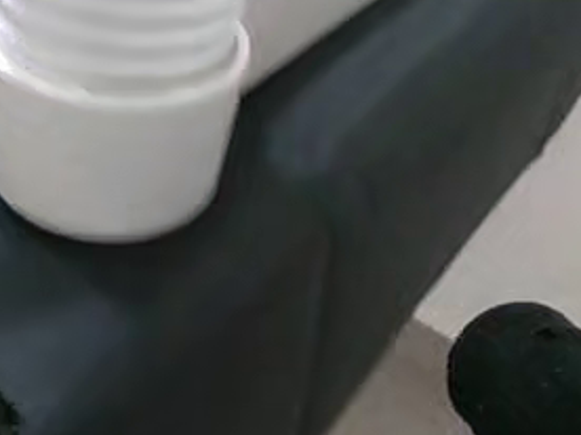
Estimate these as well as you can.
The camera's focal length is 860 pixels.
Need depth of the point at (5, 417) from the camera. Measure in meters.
around 0.10 m
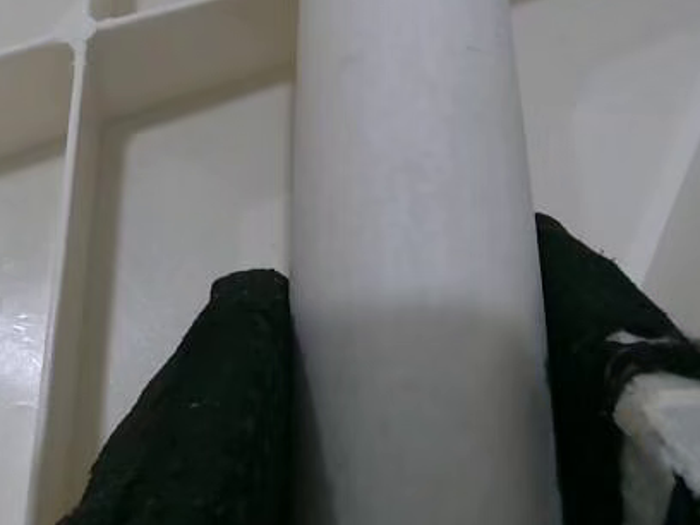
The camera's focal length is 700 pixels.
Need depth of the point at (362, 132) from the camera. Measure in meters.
around 0.09 m
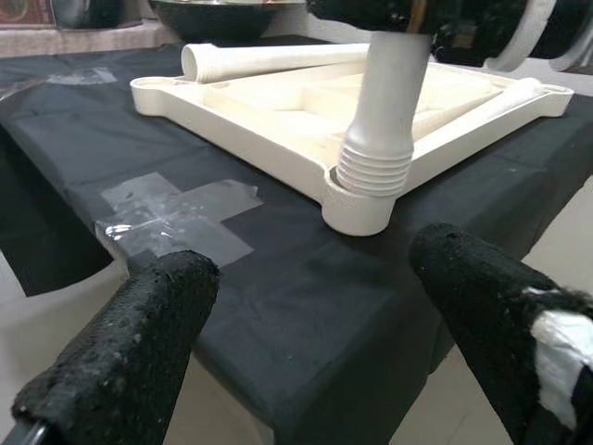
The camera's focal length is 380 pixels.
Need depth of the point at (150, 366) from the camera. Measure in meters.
around 0.06 m
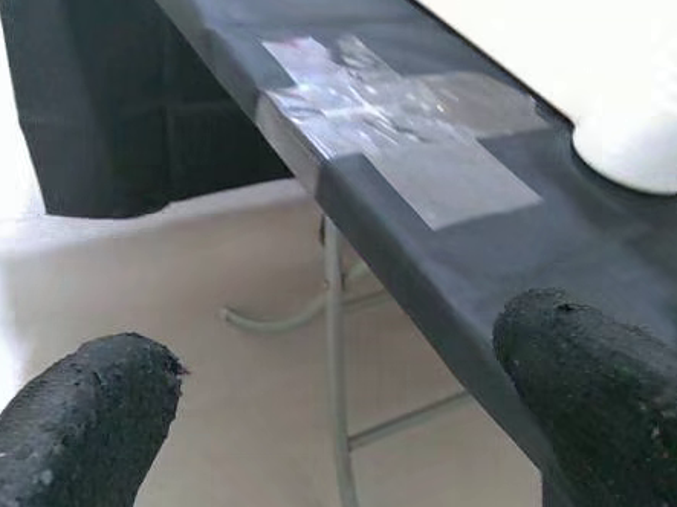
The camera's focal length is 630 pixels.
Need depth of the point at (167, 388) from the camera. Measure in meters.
around 0.10 m
